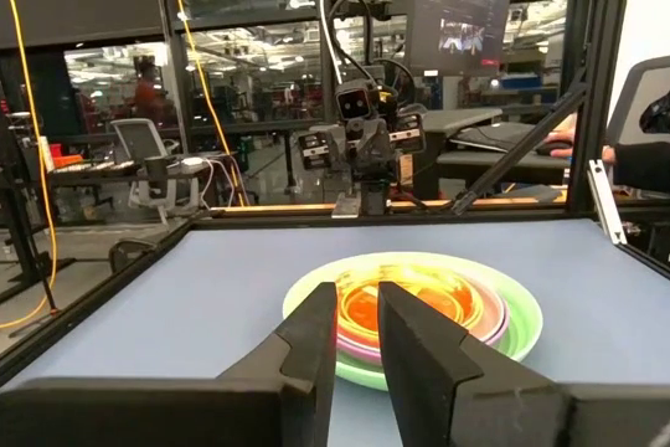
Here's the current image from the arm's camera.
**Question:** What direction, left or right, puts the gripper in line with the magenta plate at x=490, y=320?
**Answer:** Going by the photo, right.

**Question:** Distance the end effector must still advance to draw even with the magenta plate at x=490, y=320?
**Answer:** 216 mm from the fingertips.

